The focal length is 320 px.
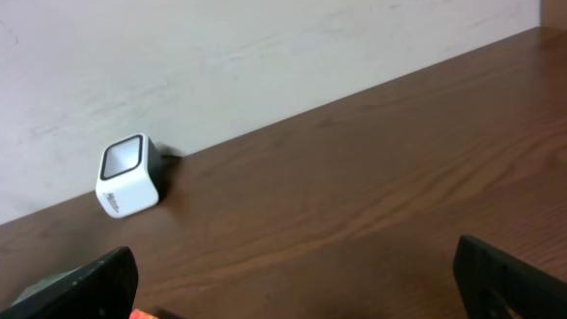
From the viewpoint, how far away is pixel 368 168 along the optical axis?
39.3cm

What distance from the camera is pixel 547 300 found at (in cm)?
6.2

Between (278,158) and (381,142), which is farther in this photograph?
(278,158)

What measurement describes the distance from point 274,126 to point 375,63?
220 millimetres

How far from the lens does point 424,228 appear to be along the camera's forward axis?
11.47 inches

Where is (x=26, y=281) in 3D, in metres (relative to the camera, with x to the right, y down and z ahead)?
(-0.361, 0.172, 0.449)

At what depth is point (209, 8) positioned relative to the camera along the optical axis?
19.99 inches

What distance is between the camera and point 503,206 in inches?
11.04

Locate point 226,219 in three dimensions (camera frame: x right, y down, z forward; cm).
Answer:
(-7.4, 7.7, 40.9)

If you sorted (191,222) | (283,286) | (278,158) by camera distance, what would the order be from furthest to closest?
(278,158) → (191,222) → (283,286)

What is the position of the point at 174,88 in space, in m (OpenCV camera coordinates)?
(-0.195, -0.127, 0.566)

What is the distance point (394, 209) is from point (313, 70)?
0.332 metres

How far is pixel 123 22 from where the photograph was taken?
20.04 inches

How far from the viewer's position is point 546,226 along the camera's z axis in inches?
9.88

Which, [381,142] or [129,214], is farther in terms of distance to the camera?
[129,214]

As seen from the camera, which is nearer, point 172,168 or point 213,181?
point 213,181

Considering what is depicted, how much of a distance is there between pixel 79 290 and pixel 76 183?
68.1cm

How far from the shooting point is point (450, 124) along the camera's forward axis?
1.342 ft

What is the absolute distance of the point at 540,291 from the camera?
0.064 m

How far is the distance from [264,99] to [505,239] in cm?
43.7

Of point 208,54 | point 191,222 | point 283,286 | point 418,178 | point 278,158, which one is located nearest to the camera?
point 283,286

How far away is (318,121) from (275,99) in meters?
0.097
